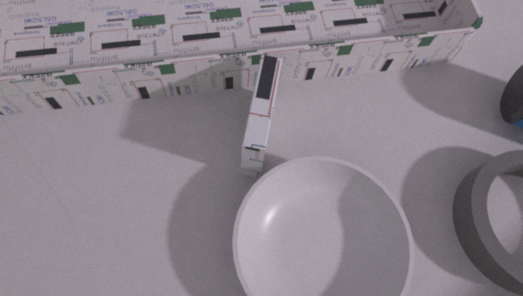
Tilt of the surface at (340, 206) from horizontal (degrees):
21
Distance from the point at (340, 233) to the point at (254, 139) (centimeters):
9.1
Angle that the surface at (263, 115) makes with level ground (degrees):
0
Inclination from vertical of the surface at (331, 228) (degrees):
90
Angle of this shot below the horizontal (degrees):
67
